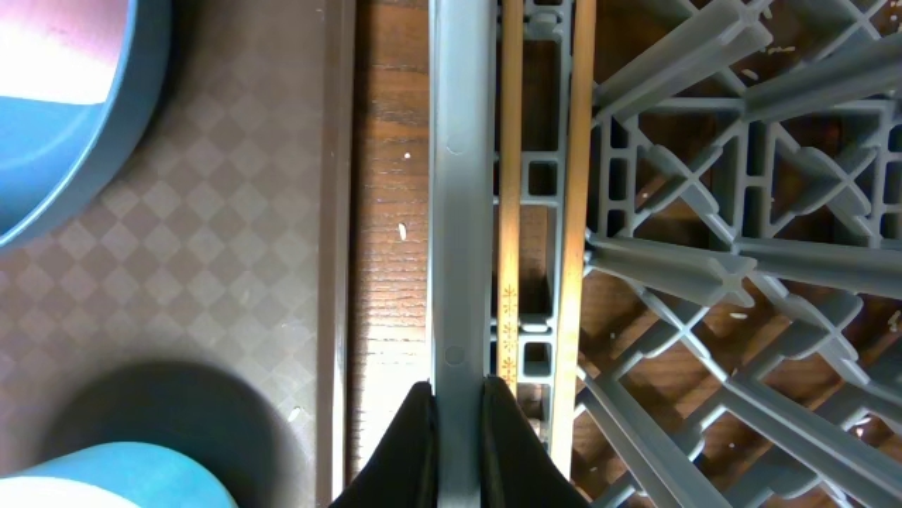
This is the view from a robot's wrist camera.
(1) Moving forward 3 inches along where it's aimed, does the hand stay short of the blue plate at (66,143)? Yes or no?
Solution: yes
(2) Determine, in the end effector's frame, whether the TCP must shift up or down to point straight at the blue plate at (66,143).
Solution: up
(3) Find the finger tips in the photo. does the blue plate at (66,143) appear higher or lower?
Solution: higher
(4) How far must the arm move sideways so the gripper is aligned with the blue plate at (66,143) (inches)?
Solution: left: 5.9
